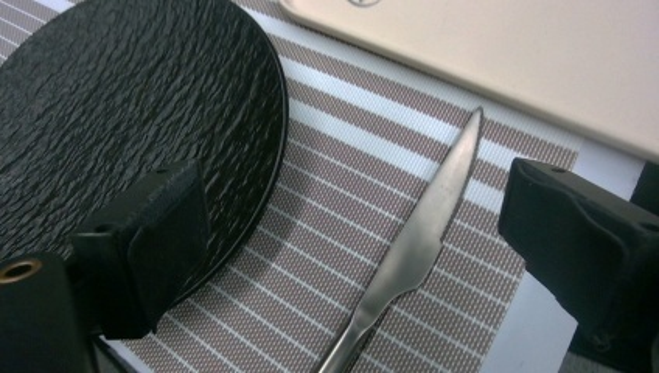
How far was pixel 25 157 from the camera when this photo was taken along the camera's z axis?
20.3 cm

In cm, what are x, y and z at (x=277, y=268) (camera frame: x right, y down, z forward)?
(-2.7, 4.2, 17.4)

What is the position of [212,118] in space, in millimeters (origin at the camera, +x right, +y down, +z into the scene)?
(-67, -39, 192)

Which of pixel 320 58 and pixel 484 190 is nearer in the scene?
pixel 484 190

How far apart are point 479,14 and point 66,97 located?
25.6 cm

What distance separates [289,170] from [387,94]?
0.070 m

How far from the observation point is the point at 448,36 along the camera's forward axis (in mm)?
191

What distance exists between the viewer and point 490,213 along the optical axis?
16.4 centimetres

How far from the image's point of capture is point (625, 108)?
0.163 m

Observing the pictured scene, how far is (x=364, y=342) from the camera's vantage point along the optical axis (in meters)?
0.157

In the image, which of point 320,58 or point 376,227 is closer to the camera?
point 376,227

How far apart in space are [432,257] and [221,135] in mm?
129

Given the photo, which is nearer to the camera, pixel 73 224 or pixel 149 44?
pixel 73 224

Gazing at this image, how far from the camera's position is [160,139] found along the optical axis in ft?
0.647

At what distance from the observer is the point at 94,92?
21.0cm

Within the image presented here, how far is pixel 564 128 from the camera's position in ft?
0.553

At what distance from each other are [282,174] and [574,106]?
0.154 meters

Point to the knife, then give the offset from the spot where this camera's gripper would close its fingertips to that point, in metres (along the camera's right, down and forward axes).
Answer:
(435, 216), offset (0.048, 0.019, 0.059)

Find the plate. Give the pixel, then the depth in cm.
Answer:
(140,100), 20.6 cm
